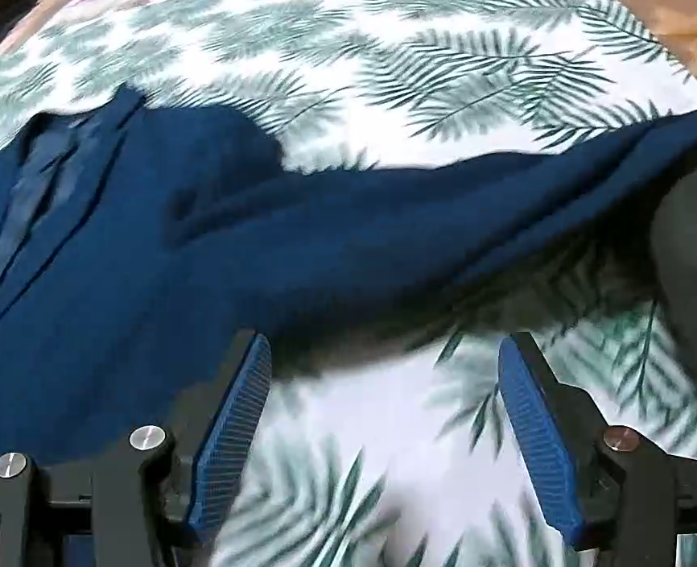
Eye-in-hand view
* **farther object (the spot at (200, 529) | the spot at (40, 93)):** spot at (40, 93)
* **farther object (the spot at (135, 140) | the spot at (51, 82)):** spot at (51, 82)
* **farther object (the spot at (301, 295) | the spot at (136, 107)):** spot at (136, 107)
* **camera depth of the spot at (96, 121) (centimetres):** 33.8
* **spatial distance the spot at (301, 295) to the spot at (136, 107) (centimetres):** 23.9
